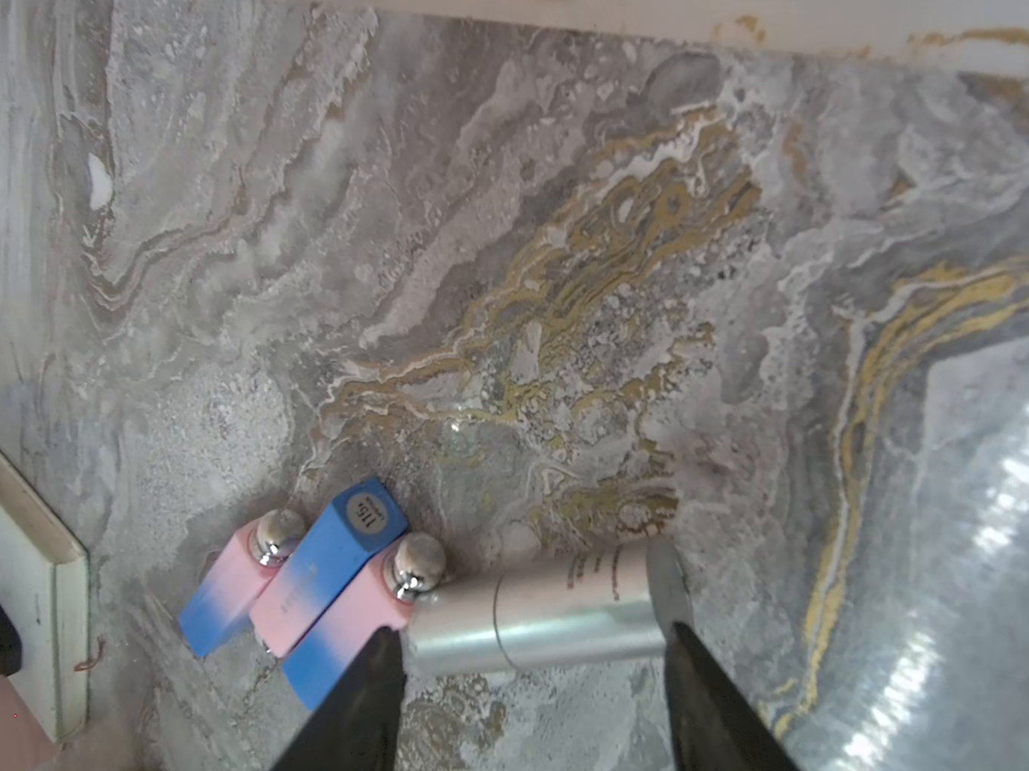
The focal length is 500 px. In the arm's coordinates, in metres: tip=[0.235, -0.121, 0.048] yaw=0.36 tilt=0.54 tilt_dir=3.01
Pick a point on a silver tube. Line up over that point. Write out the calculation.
Silver tube: pixel (592, 606)
Going straight down, the gripper lands at: (587, 584)
Offset right in the picture ≈ 0.002 m
Offset up in the picture ≈ -0.004 m
Picture right, in the arm's axes = (cos(yaw), sin(yaw)) = (cos(0.36), sin(0.36)) = (0.936, 0.352)
Picture up, in the arm's axes = (-sin(yaw), cos(yaw)) = (-0.352, 0.936)
Move = offset right * picture right + offset up * picture up = 0.002 * (0.936, 0.352) + (-0.004) * (-0.352, 0.936) = (0.003, -0.003) m
New position = tip + move = (0.235, -0.121) + (0.003, -0.003) = (0.238, -0.124) m
Length of the move = sqrt(0.003^2 + (-0.003)^2) = 0.004 m
Lined up to begin with (within 0.02 m)? 0.004 < 0.02, so yes
